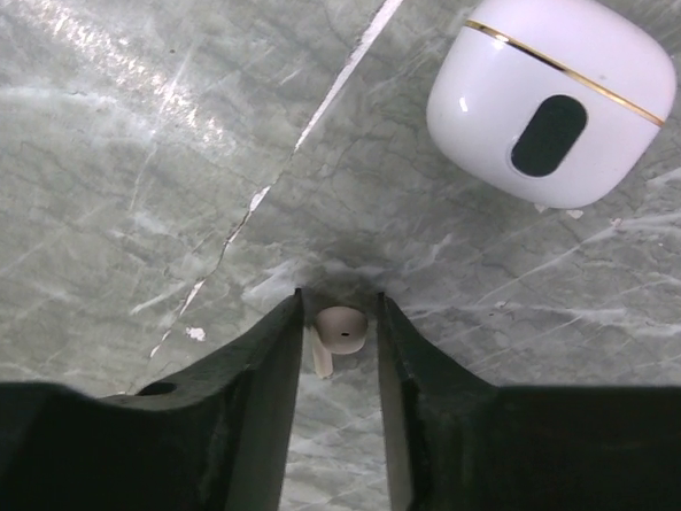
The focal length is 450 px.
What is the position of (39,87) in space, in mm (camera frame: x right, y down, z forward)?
(-82, -46, 124)

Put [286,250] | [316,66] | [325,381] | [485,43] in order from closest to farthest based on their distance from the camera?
1. [485,43]
2. [316,66]
3. [286,250]
4. [325,381]

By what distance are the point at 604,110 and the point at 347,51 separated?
63 mm

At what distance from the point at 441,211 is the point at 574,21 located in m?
0.059

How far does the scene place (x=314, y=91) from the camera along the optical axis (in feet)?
0.397

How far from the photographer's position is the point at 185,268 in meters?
0.148

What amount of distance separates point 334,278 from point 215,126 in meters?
0.058

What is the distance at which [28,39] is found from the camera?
0.388ft

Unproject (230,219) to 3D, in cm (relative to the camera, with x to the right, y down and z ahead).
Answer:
(-3.4, -1.1, 13.9)

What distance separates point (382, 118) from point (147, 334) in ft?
0.360

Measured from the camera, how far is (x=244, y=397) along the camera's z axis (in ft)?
0.260

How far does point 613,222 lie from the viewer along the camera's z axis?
0.134 metres

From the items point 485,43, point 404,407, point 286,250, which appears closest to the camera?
point 404,407

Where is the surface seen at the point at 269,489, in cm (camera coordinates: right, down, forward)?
(-1.6, 5.3, 10.3)

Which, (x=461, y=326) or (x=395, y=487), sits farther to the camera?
(x=461, y=326)

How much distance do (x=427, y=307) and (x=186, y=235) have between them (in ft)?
0.267

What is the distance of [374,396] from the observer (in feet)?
0.559

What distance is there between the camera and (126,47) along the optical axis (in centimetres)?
11.8

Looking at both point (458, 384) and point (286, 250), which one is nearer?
point (458, 384)

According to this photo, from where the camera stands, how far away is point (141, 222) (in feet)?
0.462

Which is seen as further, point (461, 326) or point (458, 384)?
point (461, 326)

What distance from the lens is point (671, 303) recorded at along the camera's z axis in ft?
0.480
